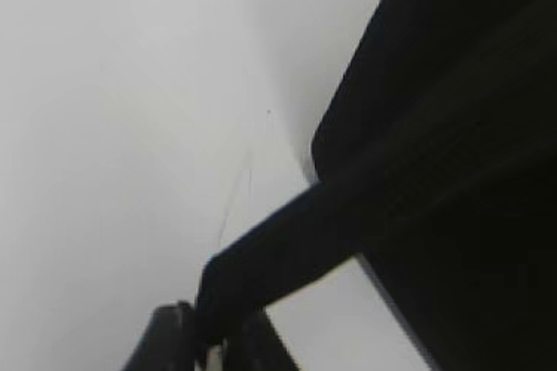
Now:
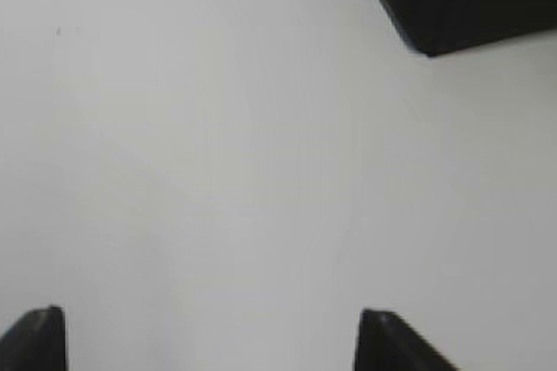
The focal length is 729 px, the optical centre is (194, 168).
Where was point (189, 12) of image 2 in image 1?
out of view
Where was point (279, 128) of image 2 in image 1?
out of view
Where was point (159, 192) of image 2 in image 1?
out of view
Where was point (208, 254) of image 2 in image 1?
out of view
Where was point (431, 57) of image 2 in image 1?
out of view
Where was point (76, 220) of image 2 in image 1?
out of view
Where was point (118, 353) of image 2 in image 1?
out of view
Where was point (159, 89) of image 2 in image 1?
out of view
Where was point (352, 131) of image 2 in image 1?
out of view
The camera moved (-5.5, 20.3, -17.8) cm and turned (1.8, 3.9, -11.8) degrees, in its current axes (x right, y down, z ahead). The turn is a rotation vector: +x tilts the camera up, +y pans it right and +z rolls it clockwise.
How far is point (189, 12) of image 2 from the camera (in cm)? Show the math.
Same point in image 1: out of view, so can't triangulate
Depth ≈ 42.5 cm
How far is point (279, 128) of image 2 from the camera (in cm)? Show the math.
Same point in image 1: out of view, so can't triangulate
Depth ≈ 38.8 cm
